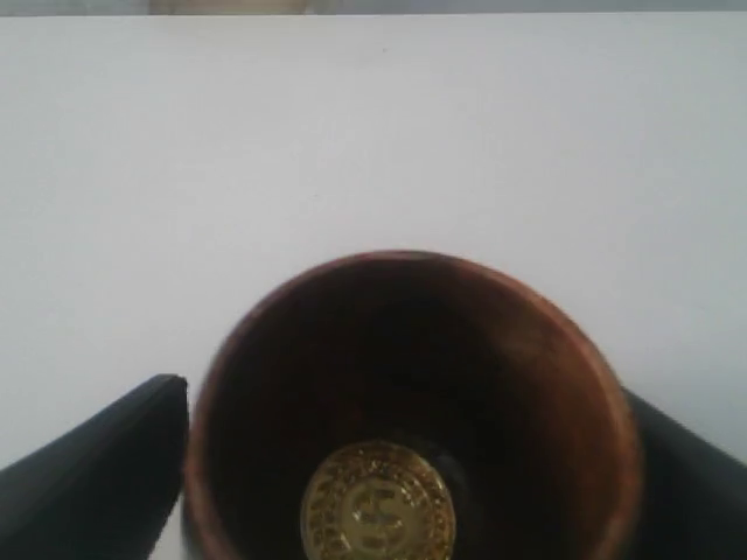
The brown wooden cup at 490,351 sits 1 inch from the gripper's fingertips.
